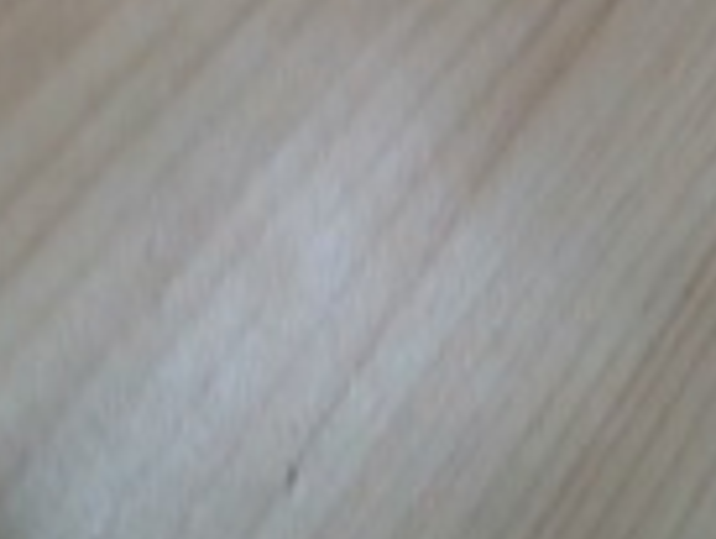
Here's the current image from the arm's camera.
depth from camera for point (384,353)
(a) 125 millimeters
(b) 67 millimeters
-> a
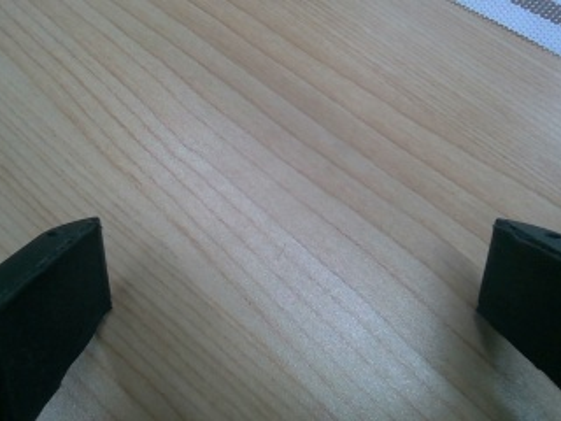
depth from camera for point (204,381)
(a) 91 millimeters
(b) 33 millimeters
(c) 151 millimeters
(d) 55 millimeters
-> a
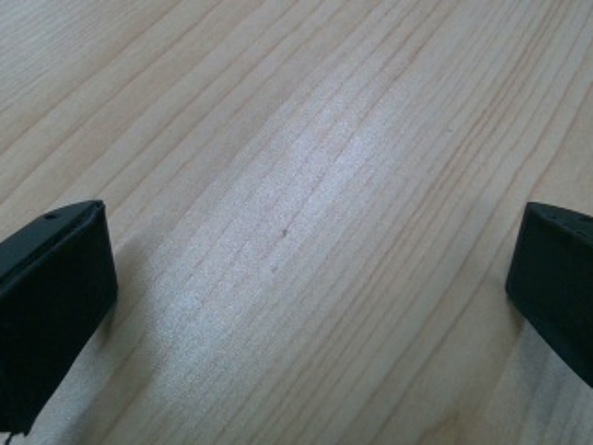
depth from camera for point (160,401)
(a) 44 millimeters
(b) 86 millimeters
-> b
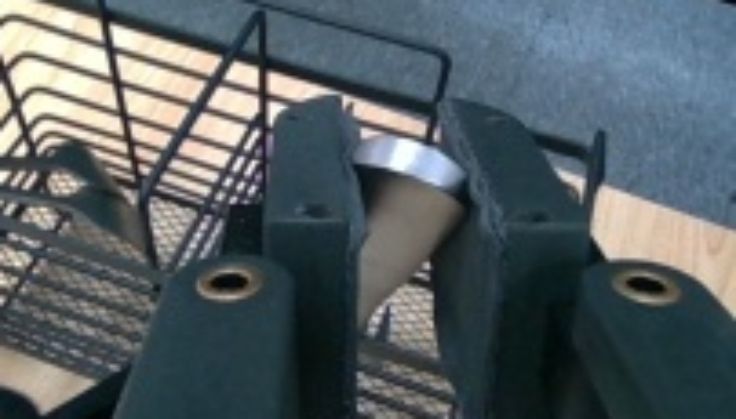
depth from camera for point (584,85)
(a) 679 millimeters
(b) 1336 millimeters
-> b
